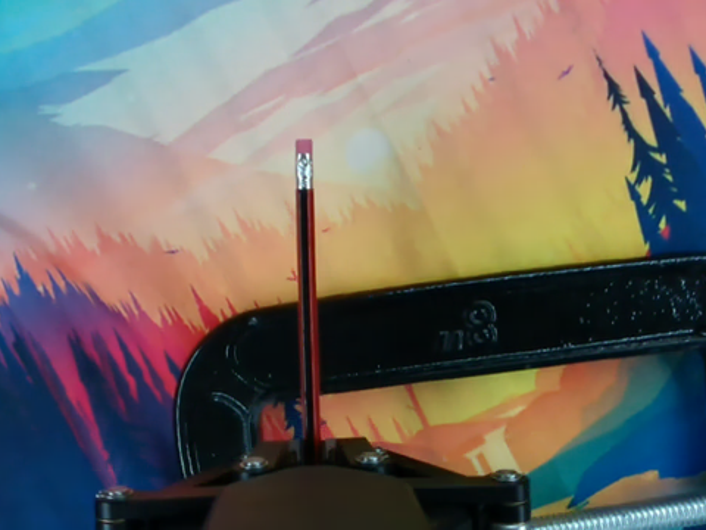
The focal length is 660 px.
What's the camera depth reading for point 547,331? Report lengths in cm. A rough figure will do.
Point 547,331 sits about 33 centimetres away.
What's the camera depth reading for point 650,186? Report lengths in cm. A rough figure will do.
Point 650,186 sits about 33 centimetres away.
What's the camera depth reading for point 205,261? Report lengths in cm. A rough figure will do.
Point 205,261 sits about 32 centimetres away.
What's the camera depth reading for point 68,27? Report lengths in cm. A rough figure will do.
Point 68,27 sits about 31 centimetres away.
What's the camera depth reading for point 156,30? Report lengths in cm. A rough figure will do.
Point 156,30 sits about 31 centimetres away.
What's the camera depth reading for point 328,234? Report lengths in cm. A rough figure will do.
Point 328,234 sits about 33 centimetres away.
